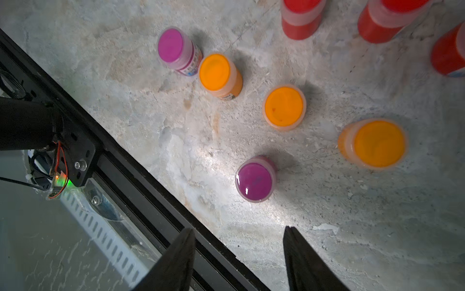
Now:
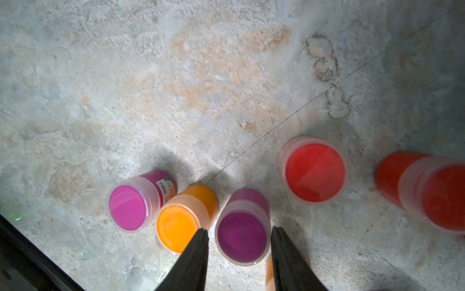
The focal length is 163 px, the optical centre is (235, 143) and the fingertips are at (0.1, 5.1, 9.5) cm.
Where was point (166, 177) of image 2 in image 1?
[196, 50]
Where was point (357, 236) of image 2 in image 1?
[342, 77]
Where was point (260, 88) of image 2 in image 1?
out of view
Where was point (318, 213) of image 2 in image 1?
[311, 63]
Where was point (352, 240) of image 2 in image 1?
[338, 81]
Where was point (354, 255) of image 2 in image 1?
[339, 94]
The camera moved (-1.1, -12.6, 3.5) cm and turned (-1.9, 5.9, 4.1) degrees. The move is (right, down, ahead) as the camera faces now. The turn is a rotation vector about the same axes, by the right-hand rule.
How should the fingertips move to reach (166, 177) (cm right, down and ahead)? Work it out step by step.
In image 1: (196, 50)
Lens distortion: small
With the camera's turn undone = (196, 50) rotated by (1.9, -5.9, -4.1) degrees = (170, 43)
Parallax in y = 43 - 177 = -134 px
Pixels from centre = 43 - 143 = -100 px
Depth = (focal length × move down - pixels from centre × move ahead) / parallax = (163 × (-12.6) - (-100) × 3.5) / (-134) = (-2053.8 - (-350)) / (-134) = -1703.8 / (-134) = 12.7 cm
Right of the camera ≈ -5.5 cm
Down from the camera ≈ 2.5 cm
Offset = (right, down, depth) - fingertips = (-5.5, 2.5, 12.7) - (0.1, 5.1, 9.5) = (-5.6, -2.6, 3.2) cm
Is that point where the fingertips would close? no
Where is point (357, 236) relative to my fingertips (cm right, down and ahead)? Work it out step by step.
In image 1: (342, 77)
Lens distortion: small
With the camera's turn undone = (342, 77) rotated by (1.9, -5.9, -4.1) degrees = (316, 68)
Parallax in y = 68 - 236 = -168 px
Pixels from centre = 68 - 143 = -75 px
Depth = (focal length × move down - pixels from centre × move ahead) / parallax = (163 × (-12.6) - (-75) × 3.5) / (-168) = (-2053.8 - (-262.5)) / (-168) = -1791.3 / (-168) = 10.7 cm
Right of the camera ≈ 8.0 cm
Down from the camera ≈ 5.7 cm
Offset = (right, down, depth) - fingertips = (8.0, 5.7, 10.7) - (0.1, 5.1, 9.5) = (7.9, 0.6, 1.2) cm
Is that point where the fingertips would close? no
